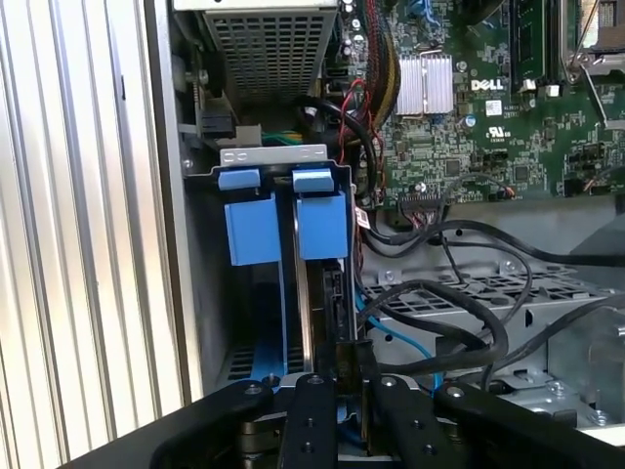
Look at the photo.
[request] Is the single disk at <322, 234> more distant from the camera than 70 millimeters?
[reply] yes
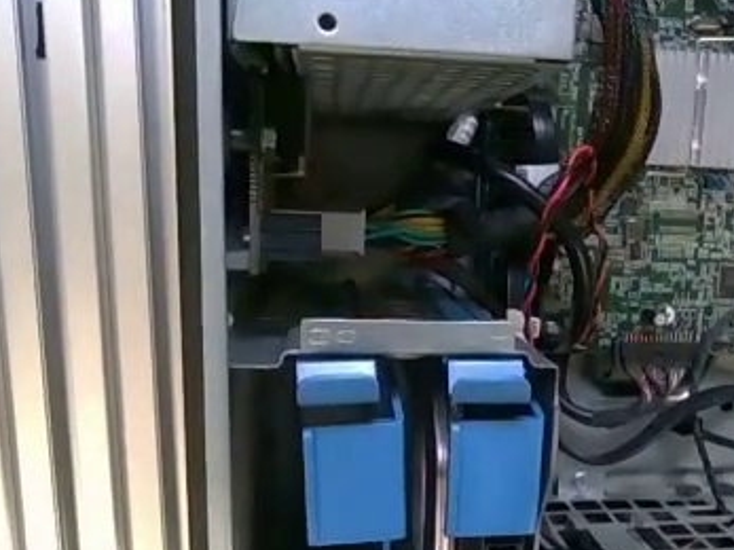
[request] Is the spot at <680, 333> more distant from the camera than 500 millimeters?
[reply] no
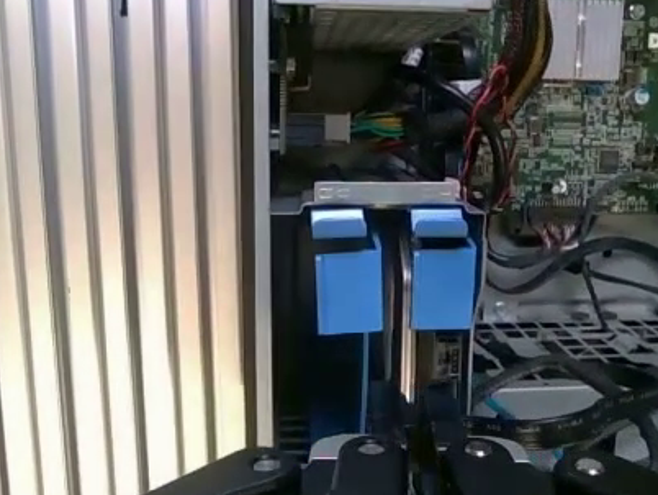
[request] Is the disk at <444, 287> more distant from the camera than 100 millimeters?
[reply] yes
